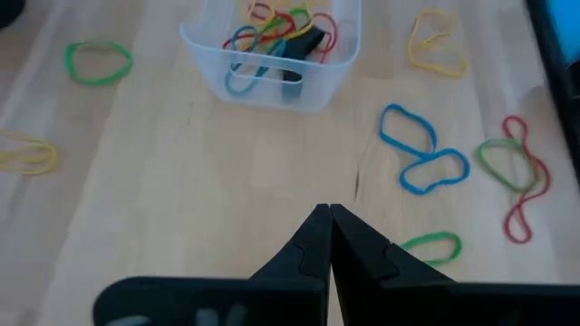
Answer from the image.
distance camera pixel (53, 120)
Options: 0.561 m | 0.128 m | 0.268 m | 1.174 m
0.268 m
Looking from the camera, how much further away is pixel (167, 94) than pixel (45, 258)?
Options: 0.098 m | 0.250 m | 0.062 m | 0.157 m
0.062 m
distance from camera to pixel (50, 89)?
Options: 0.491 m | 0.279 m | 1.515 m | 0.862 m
0.279 m
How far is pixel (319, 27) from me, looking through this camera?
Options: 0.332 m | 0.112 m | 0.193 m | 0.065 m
0.332 m
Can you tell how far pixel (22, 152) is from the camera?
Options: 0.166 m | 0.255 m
0.255 m
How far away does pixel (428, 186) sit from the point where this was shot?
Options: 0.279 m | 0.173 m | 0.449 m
0.279 m
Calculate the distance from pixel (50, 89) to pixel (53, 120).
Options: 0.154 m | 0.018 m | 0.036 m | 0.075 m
0.036 m
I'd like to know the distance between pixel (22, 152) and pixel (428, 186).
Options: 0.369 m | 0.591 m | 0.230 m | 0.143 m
0.369 m
